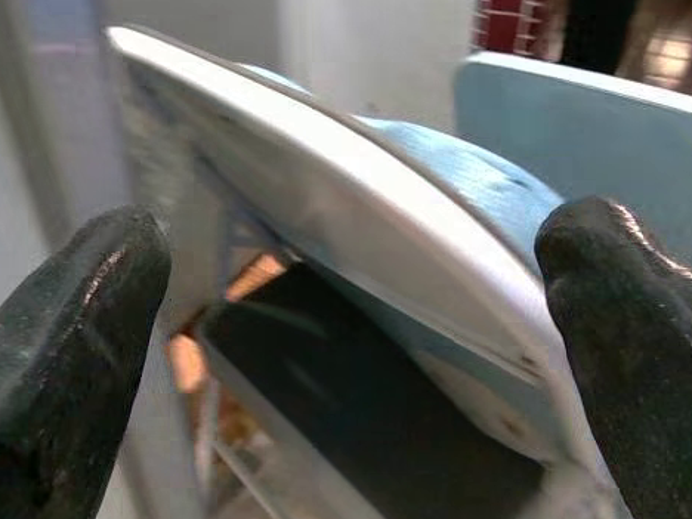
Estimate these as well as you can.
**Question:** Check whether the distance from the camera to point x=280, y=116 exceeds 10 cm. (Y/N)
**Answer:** Y.

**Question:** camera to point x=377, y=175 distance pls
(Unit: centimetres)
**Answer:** Roughly 24.0 cm from the viewpoint.

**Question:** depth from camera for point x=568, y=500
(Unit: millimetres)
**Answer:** I'd estimate 408 mm.

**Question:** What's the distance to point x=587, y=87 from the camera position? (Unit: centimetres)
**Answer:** Its depth is about 56.5 cm.

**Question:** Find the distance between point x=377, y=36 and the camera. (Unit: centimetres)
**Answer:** Maybe 83.8 cm.

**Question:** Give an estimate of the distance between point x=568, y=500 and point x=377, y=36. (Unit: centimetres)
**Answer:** The distance is about 64.8 cm.

